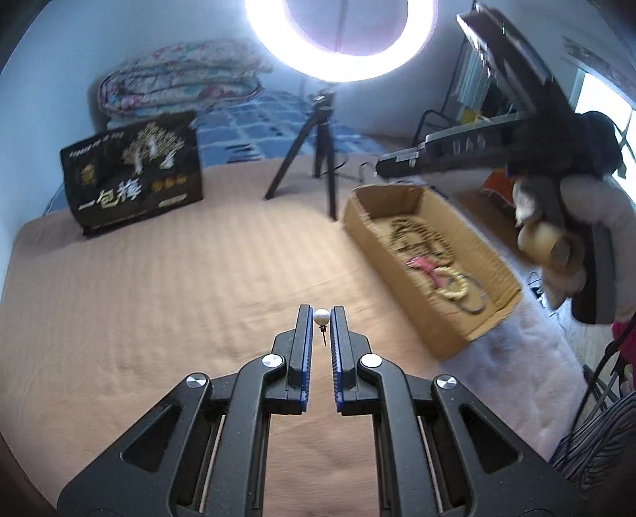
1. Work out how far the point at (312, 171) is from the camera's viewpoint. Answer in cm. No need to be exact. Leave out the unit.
50
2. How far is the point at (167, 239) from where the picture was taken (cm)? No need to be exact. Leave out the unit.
30
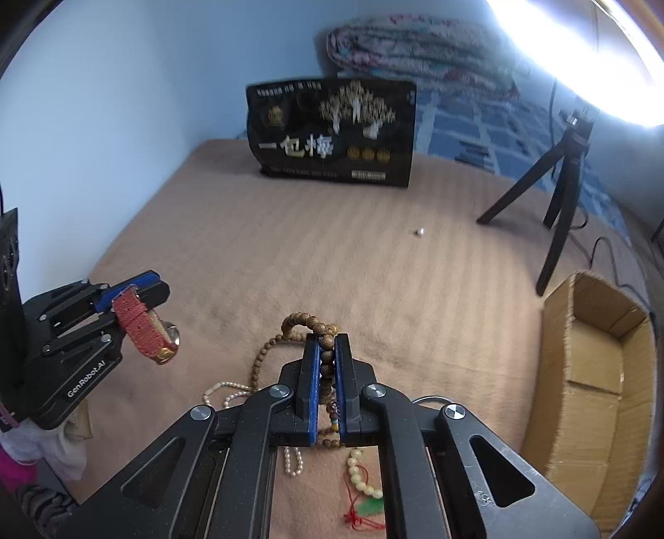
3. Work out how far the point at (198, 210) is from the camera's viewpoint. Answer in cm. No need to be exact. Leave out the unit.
35
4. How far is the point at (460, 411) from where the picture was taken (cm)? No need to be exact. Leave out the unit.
6
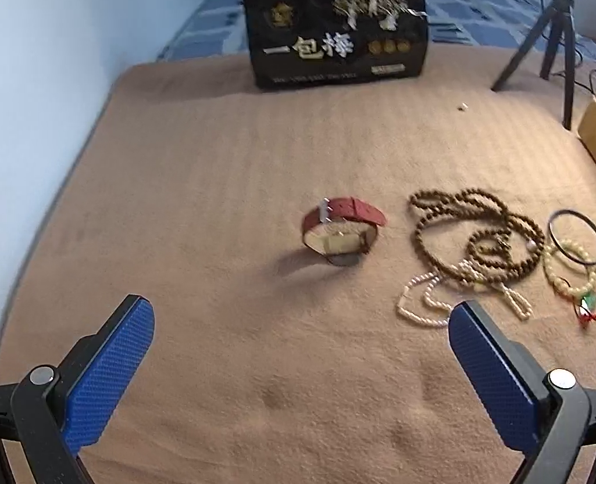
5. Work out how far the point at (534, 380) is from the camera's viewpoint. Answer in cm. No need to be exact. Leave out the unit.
7
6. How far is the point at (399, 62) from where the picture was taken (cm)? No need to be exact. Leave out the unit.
41
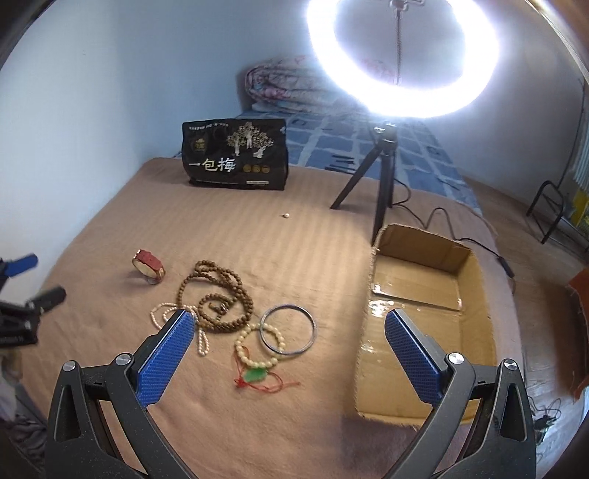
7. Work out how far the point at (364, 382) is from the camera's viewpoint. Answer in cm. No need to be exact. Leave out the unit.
21
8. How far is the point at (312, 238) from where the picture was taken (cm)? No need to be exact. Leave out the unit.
37
